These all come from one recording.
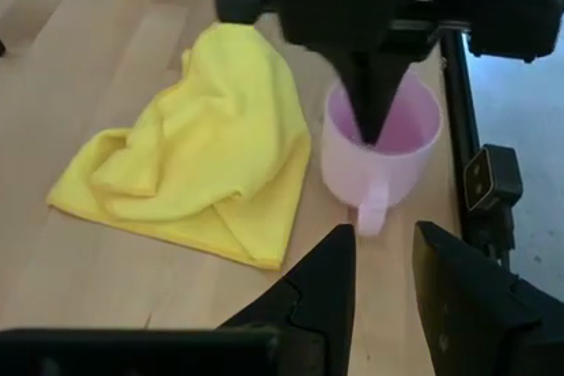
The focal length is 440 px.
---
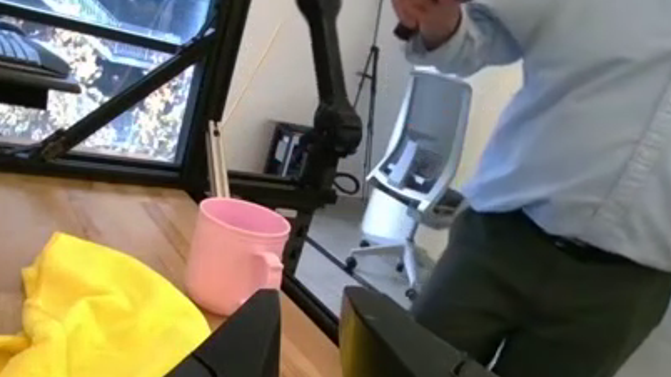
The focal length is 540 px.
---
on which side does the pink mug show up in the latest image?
left
